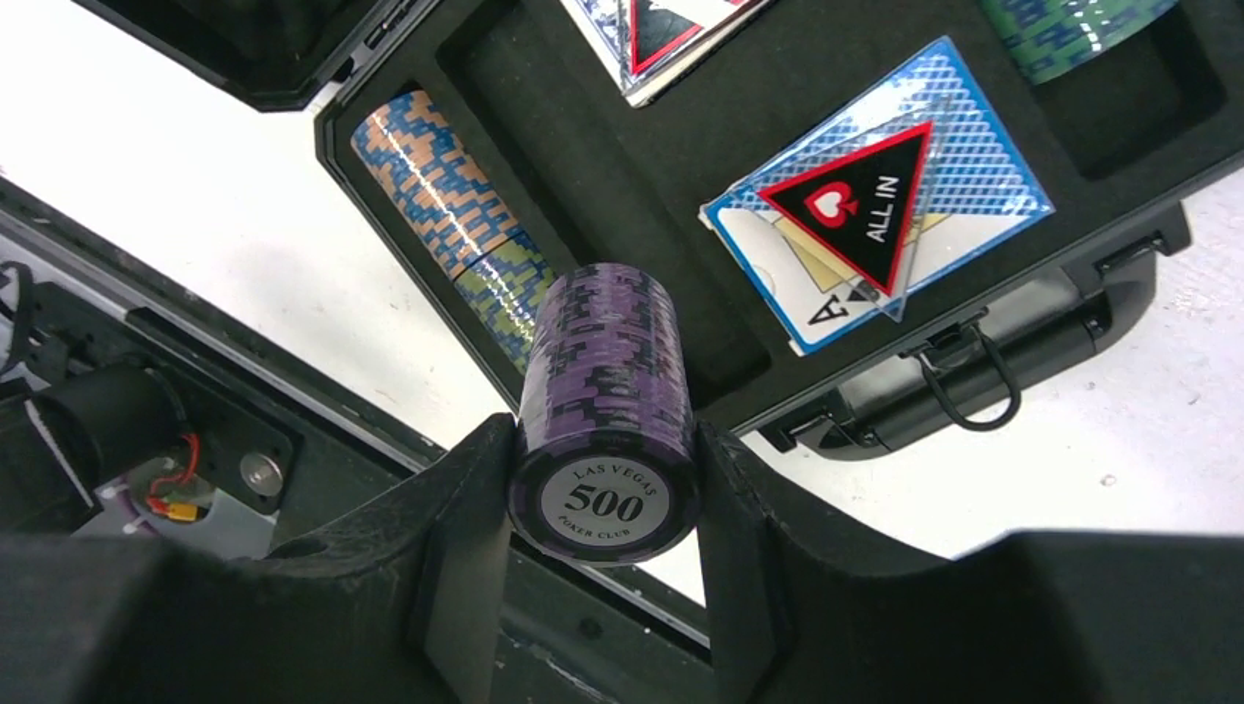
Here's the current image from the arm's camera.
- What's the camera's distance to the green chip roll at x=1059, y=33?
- 17.8 centimetres
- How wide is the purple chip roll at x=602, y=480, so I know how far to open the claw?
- 3.6 centimetres
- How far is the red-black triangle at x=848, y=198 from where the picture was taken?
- 20.5 centimetres
